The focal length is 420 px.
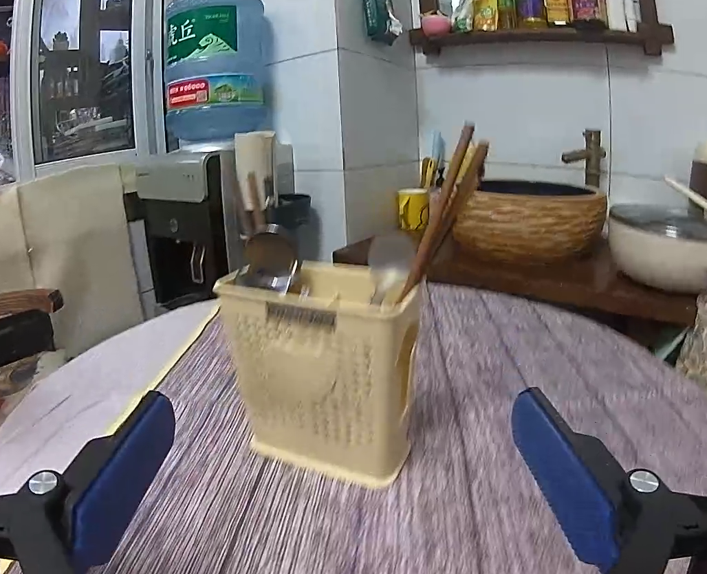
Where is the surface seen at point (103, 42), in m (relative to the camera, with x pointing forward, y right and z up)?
(0.908, -0.717, 0.699)

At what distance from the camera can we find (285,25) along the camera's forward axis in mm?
932

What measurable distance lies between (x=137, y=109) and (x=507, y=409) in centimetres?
116.0

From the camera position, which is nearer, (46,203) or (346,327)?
(346,327)

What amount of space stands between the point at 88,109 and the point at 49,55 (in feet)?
0.674

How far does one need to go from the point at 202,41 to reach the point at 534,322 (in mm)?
894

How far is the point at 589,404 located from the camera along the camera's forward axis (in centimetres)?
37.6

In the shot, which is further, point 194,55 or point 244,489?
point 194,55

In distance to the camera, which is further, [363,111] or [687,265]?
[363,111]

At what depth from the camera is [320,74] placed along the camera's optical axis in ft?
3.043

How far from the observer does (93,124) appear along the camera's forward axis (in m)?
0.943

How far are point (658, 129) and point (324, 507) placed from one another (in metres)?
1.153

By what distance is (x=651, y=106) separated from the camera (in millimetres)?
836

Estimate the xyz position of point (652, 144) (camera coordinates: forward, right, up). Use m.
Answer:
(0.870, 0.796, 0.368)

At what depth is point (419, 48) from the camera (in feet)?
3.790

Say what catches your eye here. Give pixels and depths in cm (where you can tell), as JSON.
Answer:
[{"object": "window", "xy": [25, 62]}, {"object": "holder", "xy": [324, 366], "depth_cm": 28.2}, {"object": "cream pan", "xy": [679, 245], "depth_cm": 55.1}]

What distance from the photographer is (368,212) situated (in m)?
1.095

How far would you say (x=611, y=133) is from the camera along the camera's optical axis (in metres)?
0.927
